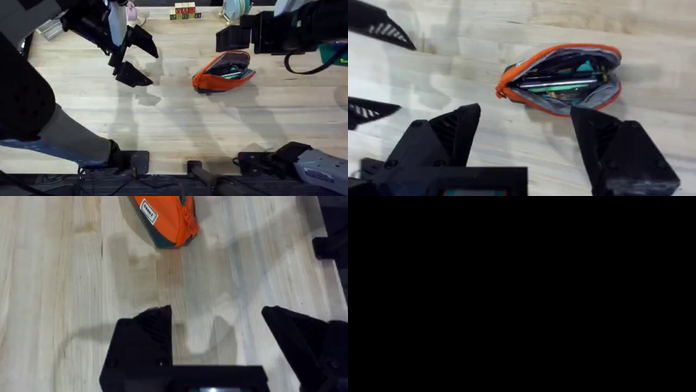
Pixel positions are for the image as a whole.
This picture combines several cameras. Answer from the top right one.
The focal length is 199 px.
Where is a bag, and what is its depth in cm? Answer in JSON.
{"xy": [512, 76], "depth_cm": 33.9}
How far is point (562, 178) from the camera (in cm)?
42.5
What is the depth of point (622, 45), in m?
0.385
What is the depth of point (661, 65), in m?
0.374
